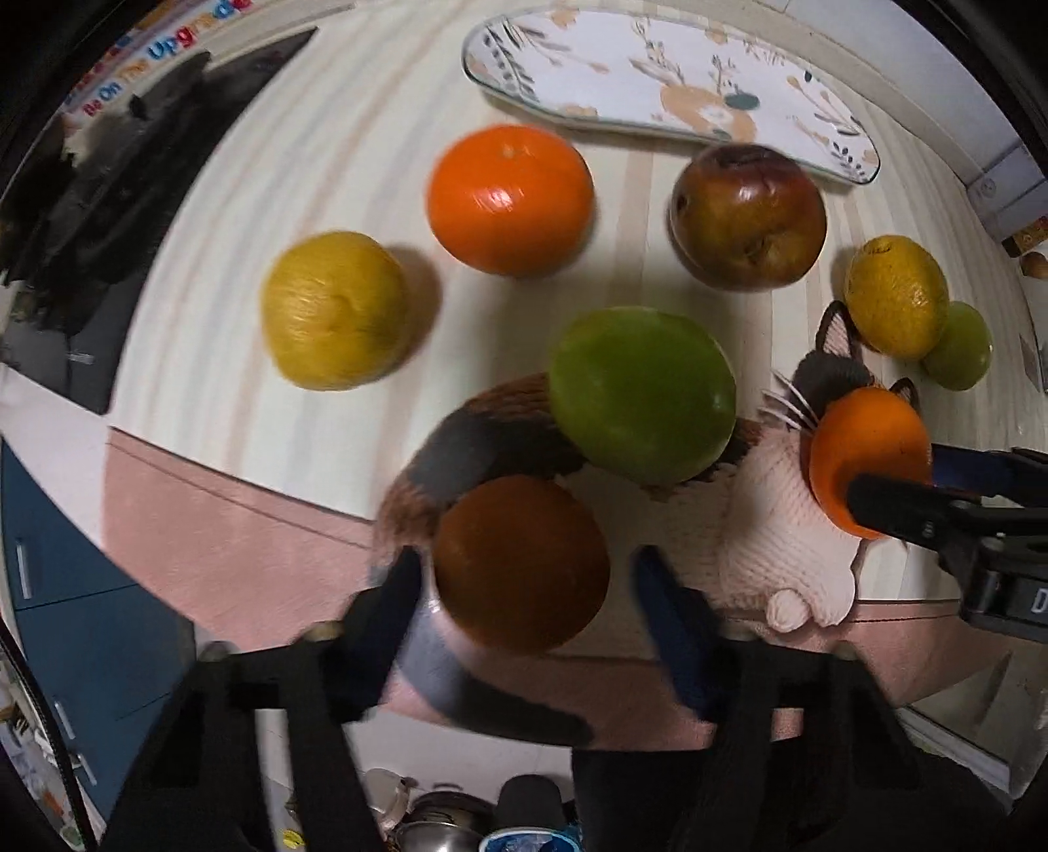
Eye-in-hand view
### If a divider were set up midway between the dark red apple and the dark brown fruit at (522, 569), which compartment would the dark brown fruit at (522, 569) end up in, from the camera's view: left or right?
left

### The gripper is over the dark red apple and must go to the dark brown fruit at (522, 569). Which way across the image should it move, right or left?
left

